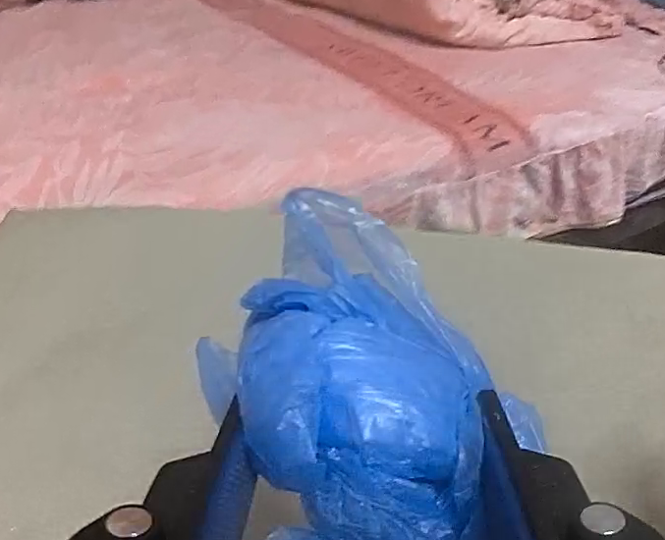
(1) the spot at <216, 38> or the spot at <311, 290> nearer to camera
Format: JSON
Solution: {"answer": "spot at <311, 290>"}
(2) the depth at the spot at <103, 202> in cm? Format: JSON
Solution: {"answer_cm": 58.5}
(3) What depth would a depth sensor at the camera report for the spot at <592, 487> in cm? Format: JSON
Solution: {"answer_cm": 26.4}
(4) Depth of the spot at <656, 246> from the viewer in cm? Format: JSON
Solution: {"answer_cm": 105.7}
(5) Could you check which is nearer to the camera, the spot at <367, 28> or the spot at <119, 114>? Format: JSON
Solution: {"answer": "spot at <119, 114>"}
(6) Give me the direct distance from the spot at <119, 114> to the spot at <103, 202>. Report lengths in cm. Format: JSON
Solution: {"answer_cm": 22.2}
(7) Give me the direct distance from the spot at <367, 28> to the spot at <311, 290>. Report lengths in cm. Format: JSON
Solution: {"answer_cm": 110.5}
